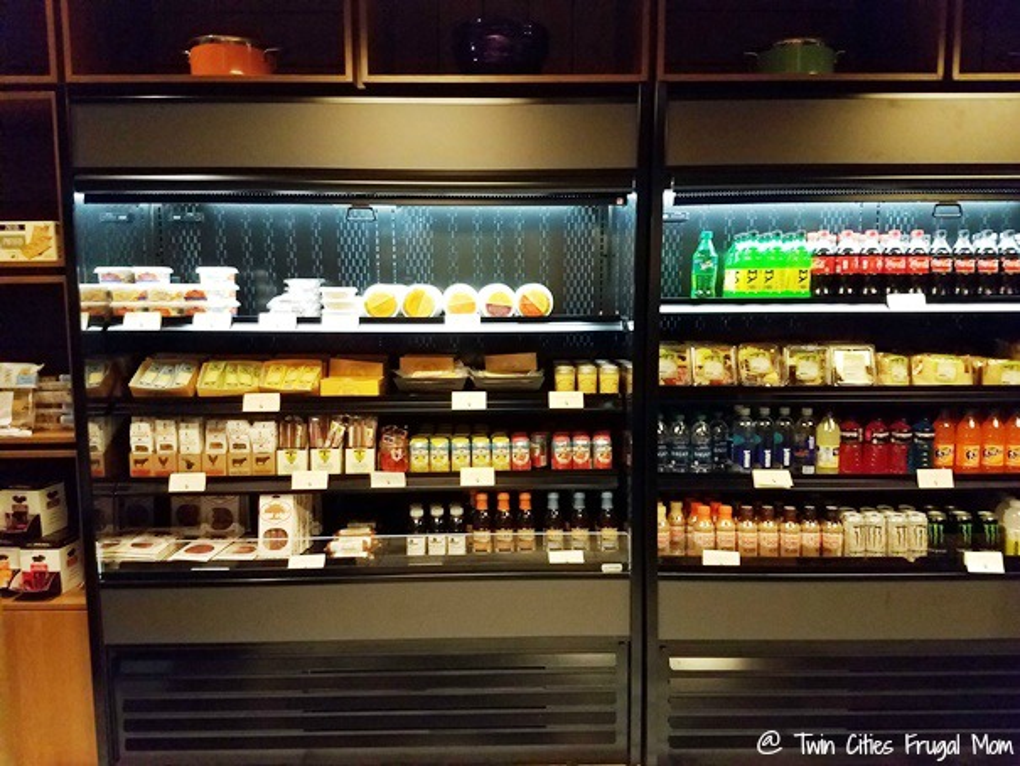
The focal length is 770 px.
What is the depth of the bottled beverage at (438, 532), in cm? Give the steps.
Opposite edges: (437, 503), (437, 556)
Actual size ≈ 18.7 cm
Apparent size = 556 − 503 = 53 px
Depth = focal length × actual size ÷ apparent size = 770 × 18.7 ÷ 53 = 271.7 cm
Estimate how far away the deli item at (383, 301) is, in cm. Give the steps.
Opposite edges: (362, 297), (402, 297)
Actual size ≈ 14.1 cm
Apparent size = 402 − 362 = 40 px
Depth = focal length × actual size ÷ apparent size = 770 × 14.1 ÷ 40 = 271.4 cm
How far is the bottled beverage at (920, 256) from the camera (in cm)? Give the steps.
Opposite edges: (919, 228), (919, 292)
Actual size ≈ 21.7 cm
Apparent size = 292 − 228 = 64 px
Depth = focal length × actual size ÷ apparent size = 770 × 21.7 ÷ 64 = 261.1 cm
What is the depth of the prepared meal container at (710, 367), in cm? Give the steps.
Opposite edges: (690, 364), (736, 364)
Actual size ≈ 15.7 cm
Apparent size = 736 − 690 = 46 px
Depth = focal length × actual size ÷ apparent size = 770 × 15.7 ÷ 46 = 262.8 cm
